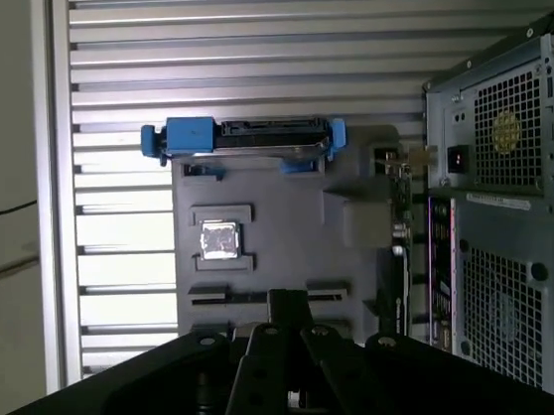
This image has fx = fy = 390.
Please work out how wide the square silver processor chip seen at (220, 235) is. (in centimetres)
Close to 3.4 centimetres.

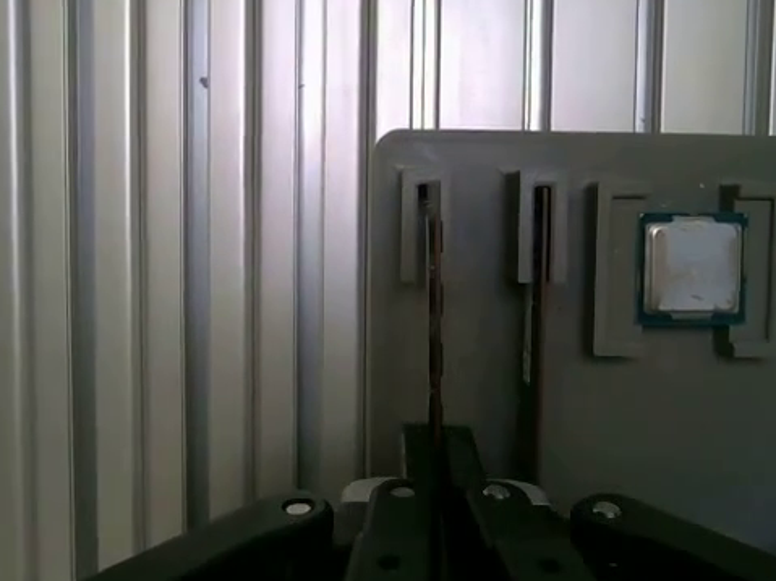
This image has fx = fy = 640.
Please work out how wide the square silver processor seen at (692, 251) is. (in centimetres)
Close to 3.2 centimetres.

